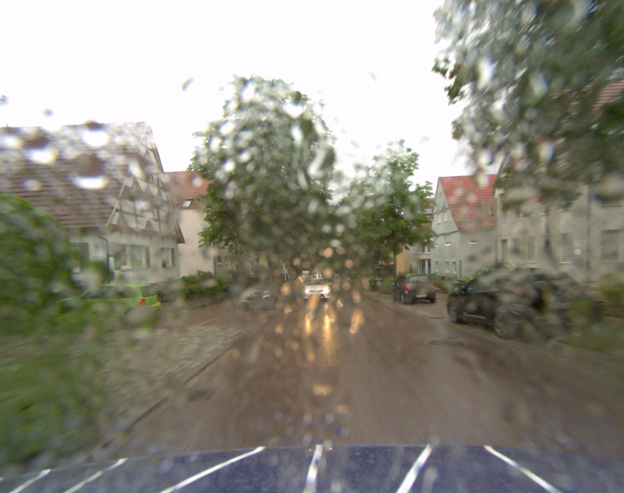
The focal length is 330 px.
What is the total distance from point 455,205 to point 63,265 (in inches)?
1173

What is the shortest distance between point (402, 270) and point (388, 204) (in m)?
35.4

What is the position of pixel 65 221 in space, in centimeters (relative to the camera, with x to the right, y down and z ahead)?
(-1135, -107, 1565)

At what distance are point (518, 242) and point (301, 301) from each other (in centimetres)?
1485

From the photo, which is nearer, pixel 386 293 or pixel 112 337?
pixel 112 337

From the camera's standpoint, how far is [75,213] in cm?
1602

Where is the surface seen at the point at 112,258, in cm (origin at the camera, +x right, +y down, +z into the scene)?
(-964, 63, 1615)

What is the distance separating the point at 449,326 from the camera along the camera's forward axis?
970 centimetres

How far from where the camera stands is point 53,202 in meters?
16.5

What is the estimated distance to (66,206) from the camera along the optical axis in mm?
16321

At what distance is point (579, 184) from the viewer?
6.23 m

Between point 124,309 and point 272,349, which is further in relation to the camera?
point 124,309

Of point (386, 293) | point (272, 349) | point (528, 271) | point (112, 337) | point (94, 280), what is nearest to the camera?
point (272, 349)

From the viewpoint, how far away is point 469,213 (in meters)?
30.1

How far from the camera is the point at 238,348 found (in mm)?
7930

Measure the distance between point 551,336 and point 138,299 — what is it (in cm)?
1308

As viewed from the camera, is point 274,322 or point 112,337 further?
point 274,322

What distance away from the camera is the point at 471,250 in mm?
29137

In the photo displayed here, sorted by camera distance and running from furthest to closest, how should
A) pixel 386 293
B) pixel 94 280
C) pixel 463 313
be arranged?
pixel 386 293, pixel 94 280, pixel 463 313

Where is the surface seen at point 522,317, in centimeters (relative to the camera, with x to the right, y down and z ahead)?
(437, 148, 656)

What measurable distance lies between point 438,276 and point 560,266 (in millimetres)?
14153

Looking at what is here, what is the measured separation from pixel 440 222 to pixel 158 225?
2615 centimetres

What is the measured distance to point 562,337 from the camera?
7402 mm
